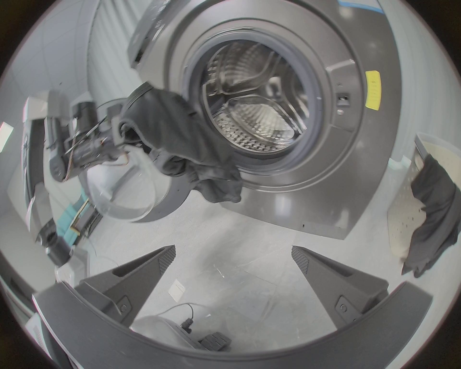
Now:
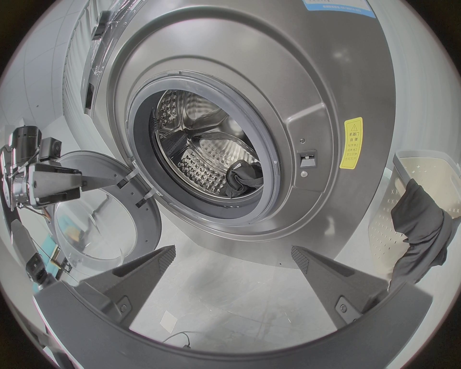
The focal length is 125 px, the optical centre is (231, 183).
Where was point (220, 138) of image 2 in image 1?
[255, 102]
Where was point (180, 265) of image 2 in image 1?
[202, 225]
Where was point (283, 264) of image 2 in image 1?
[306, 226]
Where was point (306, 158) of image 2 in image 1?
[342, 99]
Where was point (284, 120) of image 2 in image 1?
[325, 68]
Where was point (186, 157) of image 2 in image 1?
[220, 119]
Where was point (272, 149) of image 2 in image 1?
[317, 87]
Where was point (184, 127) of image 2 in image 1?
[221, 91]
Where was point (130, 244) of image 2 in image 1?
[161, 193]
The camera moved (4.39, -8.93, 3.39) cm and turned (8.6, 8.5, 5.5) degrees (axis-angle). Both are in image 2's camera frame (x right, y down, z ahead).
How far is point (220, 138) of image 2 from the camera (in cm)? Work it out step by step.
Same point in image 1: (255, 102)
Lens distortion: too large to triangulate
Depth by eye ≈ 48.3 cm
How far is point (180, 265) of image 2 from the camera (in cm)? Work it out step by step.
Same point in image 1: (202, 225)
Lens distortion: too large to triangulate
Depth by eye ≈ 57.5 cm
